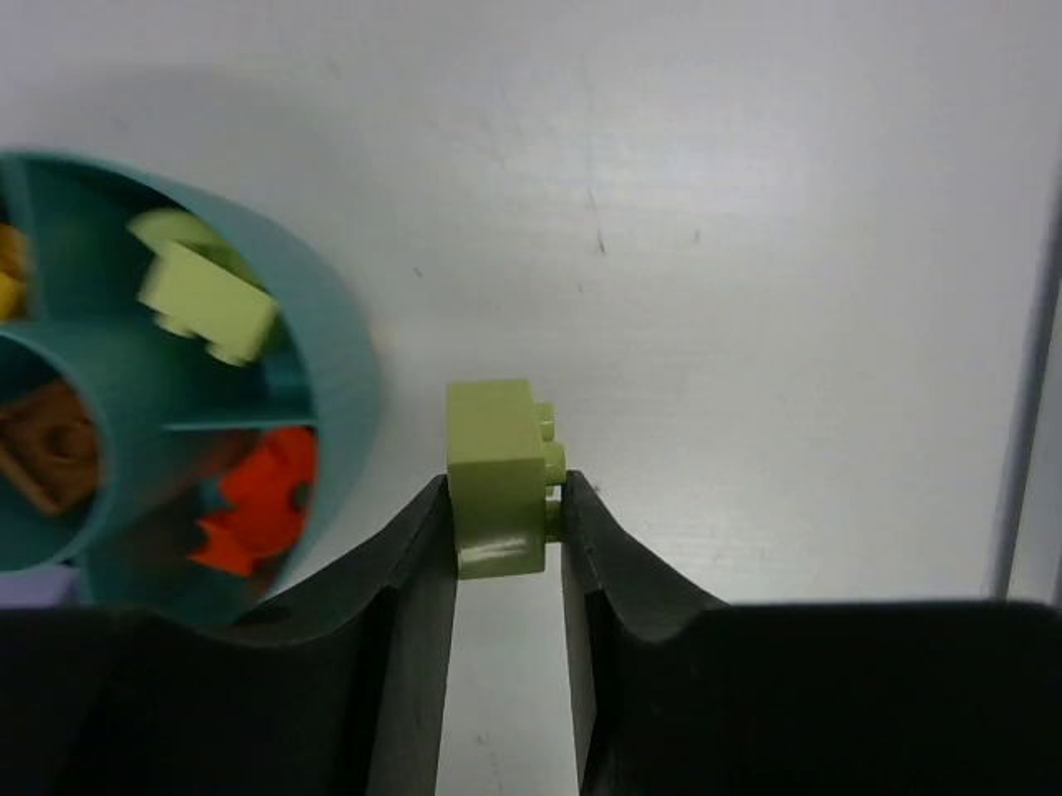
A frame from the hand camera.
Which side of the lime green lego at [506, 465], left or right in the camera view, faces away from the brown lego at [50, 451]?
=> Right.
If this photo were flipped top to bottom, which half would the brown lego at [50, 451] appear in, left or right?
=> Left.
